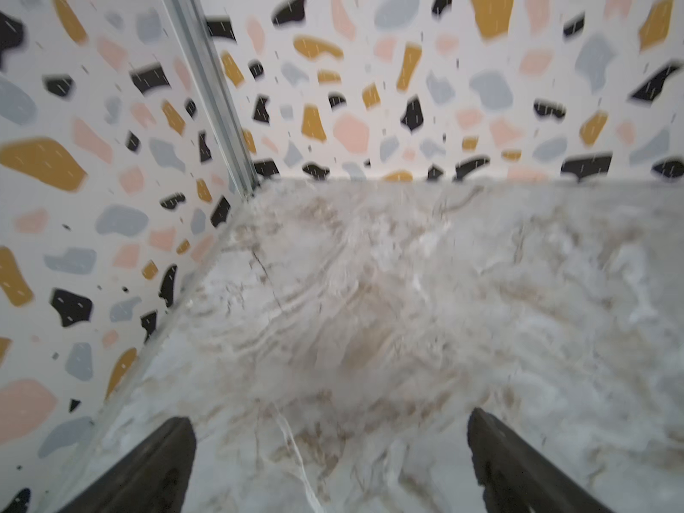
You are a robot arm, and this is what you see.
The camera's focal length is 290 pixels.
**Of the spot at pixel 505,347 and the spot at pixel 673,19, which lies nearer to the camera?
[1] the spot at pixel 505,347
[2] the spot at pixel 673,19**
[1]

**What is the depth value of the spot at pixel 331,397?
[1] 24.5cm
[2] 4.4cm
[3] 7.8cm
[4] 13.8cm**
[1]

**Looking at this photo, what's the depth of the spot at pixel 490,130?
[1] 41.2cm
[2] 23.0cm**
[1]

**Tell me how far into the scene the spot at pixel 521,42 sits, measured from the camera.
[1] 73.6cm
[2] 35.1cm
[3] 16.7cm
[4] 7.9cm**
[2]

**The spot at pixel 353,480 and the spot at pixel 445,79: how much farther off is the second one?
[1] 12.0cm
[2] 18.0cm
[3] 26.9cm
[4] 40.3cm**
[2]

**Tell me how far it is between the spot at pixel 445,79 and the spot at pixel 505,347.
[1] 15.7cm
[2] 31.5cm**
[2]

